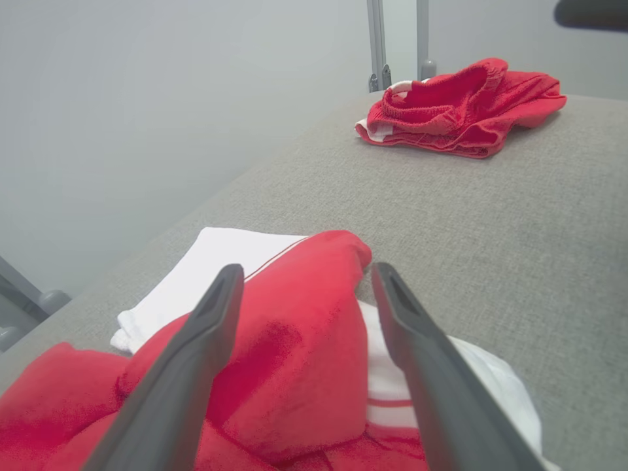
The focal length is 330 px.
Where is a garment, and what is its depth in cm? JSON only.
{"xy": [451, 113], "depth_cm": 27.7}
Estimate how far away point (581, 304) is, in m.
0.165
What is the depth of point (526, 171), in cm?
25.3
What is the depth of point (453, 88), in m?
0.287
